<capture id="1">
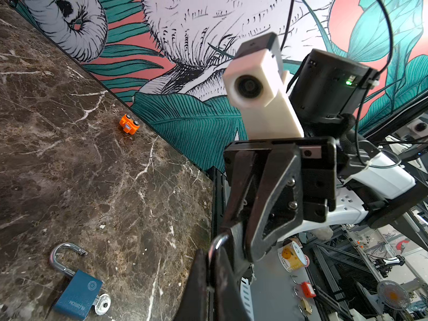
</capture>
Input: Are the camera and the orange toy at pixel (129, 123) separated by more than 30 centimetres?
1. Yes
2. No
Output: 1.
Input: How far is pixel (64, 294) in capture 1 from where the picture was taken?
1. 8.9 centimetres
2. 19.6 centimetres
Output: 2.
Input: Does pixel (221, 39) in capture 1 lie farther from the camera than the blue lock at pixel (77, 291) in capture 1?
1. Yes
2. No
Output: 1.
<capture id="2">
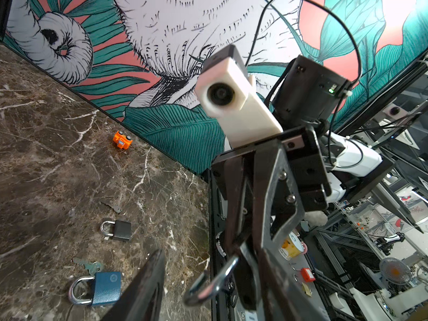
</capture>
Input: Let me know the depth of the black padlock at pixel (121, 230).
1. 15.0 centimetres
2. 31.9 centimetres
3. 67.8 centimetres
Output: 2.
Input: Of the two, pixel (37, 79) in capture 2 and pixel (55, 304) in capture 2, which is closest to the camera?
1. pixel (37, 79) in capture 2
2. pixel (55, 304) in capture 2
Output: 2.
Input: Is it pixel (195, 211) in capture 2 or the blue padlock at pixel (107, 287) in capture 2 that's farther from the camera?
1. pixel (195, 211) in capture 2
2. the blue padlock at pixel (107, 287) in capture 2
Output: 1.
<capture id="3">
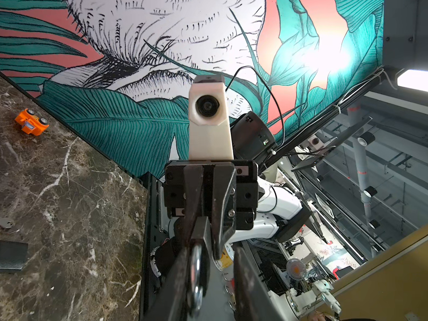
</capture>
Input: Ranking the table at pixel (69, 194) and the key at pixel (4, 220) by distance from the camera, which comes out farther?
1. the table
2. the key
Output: 1.
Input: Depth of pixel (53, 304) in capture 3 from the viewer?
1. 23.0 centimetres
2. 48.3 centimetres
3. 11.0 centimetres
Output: 1.
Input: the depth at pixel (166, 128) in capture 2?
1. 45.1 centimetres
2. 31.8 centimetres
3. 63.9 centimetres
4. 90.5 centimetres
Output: 3.
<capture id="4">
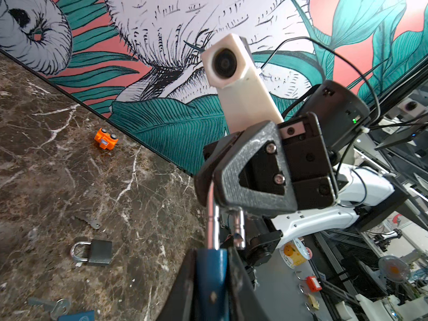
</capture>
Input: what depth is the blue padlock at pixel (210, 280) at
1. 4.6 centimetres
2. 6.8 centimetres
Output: 2.
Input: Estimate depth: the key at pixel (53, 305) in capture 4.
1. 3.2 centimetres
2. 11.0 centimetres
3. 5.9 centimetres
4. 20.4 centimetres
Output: 4.
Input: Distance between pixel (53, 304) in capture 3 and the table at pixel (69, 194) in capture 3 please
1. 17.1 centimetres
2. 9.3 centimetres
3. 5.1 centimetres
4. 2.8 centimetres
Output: 1.
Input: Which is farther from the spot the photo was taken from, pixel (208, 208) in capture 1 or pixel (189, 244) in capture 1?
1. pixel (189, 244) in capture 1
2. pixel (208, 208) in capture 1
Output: 2.
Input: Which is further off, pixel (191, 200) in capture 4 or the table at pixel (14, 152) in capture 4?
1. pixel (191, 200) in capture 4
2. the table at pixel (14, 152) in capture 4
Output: 1.
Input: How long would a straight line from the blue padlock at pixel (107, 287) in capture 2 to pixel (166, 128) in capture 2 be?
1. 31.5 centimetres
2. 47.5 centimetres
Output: 2.
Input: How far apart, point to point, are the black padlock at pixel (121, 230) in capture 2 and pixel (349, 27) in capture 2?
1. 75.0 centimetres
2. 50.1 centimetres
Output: 1.
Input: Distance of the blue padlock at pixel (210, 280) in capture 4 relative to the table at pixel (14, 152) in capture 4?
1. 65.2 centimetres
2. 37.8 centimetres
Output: 2.
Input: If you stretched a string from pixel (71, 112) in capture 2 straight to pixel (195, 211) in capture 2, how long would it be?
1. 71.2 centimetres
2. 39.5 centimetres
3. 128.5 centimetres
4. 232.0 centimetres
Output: 2.
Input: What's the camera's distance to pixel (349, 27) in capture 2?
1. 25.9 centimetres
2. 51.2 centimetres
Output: 2.
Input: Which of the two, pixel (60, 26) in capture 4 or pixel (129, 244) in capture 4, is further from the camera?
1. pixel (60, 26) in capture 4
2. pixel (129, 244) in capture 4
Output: 1.
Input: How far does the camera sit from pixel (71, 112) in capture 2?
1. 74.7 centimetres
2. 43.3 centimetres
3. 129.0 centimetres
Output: 2.
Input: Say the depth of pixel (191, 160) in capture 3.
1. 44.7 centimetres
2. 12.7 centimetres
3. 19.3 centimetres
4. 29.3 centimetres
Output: 3.
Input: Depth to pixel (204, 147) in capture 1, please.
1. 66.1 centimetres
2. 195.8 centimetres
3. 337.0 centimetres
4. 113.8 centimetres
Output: 1.
